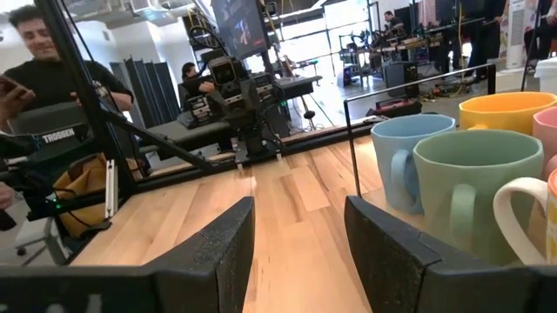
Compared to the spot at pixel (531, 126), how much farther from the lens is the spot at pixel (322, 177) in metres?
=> I'd say 0.301 m.
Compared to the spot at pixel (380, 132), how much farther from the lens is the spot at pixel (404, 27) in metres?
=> I'd say 3.742 m.
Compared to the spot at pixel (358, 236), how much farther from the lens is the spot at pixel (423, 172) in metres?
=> I'd say 0.147 m.
